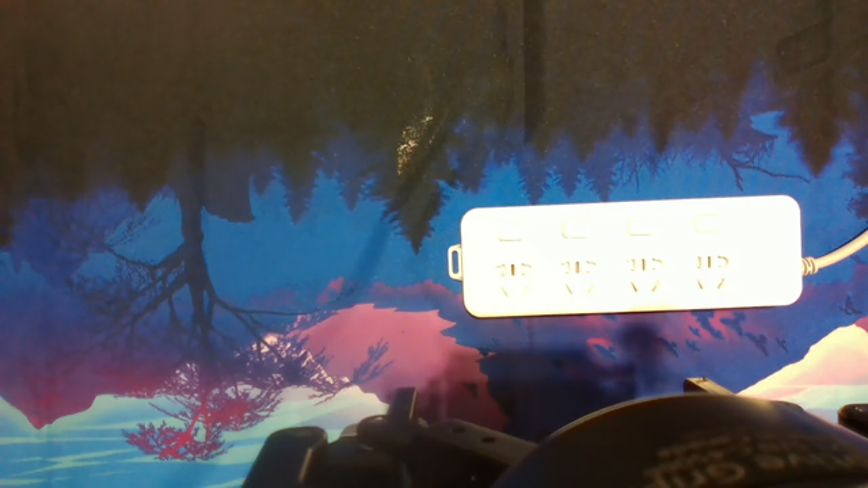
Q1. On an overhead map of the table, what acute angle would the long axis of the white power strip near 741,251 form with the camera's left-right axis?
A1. 2°

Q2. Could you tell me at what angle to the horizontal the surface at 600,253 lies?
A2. 1°

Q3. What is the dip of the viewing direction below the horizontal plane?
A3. 88°

